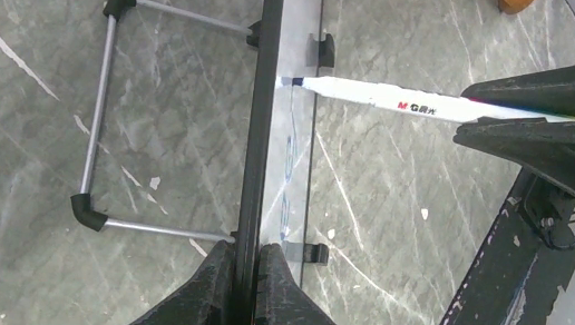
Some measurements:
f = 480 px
Prompt: Please report the distance between the lens and the surface at (367, 112).
Response: The camera's distance to the surface at (367, 112) comes out to 415 millimeters.

Prompt: I want to know how far the surface at (33, 3) is from the camera.
Response: Looking through the camera, the surface at (33, 3) is about 287 millimeters away.

Prompt: Which is more close to camera, the surface at (48, 262) or the surface at (437, 301)?
Response: Between the surface at (48, 262) and the surface at (437, 301), the one more in the foreground is the surface at (48, 262).

Prompt: Which is farther out, the surface at (469, 111) or the surface at (243, 1)?
Response: Of the pair the surface at (469, 111) and the surface at (243, 1), the one farther out is the surface at (243, 1).

Prompt: Estimate the distance from the camera to the surface at (150, 89).
Response: Along the camera's viewing axis, the surface at (150, 89) is 314 millimeters out.

Prompt: Straight-line distance, the surface at (48, 262) to the surface at (33, 3)?
Response: The distance of the surface at (48, 262) from the surface at (33, 3) is about 154 millimeters.

Prompt: need distance the surface at (150, 89) to the surface at (469, 111)
Response: Between the surface at (150, 89) and the surface at (469, 111), the distance is 205 millimeters.

